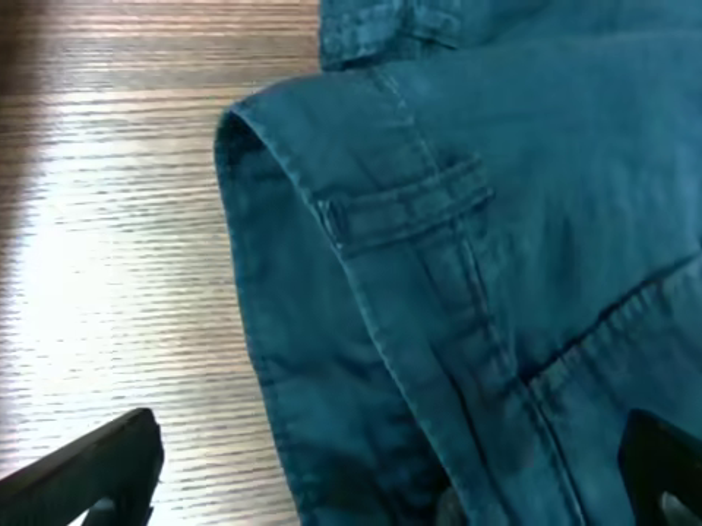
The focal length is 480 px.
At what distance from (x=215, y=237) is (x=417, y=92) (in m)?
0.077

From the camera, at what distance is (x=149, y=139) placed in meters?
0.141

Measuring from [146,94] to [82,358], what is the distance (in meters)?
0.077

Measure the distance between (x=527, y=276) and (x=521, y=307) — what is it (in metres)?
0.011

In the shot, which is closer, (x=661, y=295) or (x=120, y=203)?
(x=120, y=203)

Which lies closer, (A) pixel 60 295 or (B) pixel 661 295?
(A) pixel 60 295

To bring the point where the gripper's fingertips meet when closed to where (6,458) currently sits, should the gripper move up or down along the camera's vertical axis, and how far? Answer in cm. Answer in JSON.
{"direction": "down", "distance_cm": 2.0}

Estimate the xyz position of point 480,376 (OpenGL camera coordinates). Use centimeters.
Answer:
(4.3, -3.7, -15.2)

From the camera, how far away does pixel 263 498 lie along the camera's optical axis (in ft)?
0.494

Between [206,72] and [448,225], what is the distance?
3.36 inches

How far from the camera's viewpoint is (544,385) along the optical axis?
15.9cm

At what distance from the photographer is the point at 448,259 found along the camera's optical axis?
0.490 feet

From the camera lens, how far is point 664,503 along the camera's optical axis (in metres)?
0.077

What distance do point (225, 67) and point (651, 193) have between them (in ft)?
0.500

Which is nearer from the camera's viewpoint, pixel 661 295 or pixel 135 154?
pixel 135 154

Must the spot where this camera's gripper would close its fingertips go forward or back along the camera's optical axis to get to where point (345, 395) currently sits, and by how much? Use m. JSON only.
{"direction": "forward", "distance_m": 0.054}

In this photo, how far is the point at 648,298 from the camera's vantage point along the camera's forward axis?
166 mm

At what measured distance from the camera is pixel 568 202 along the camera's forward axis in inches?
6.31

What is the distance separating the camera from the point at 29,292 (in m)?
0.138

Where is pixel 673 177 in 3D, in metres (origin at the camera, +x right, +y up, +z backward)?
(0.121, 0.032, -0.166)

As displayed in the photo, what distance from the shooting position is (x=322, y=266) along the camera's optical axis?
0.147m

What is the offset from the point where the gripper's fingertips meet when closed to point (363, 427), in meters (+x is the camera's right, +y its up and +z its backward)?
(-0.004, -0.018, -0.054)

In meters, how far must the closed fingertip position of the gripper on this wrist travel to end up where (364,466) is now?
0.062

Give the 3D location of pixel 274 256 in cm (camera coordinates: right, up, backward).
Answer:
(-2.3, 0.2, -14.5)

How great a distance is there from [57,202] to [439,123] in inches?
4.46
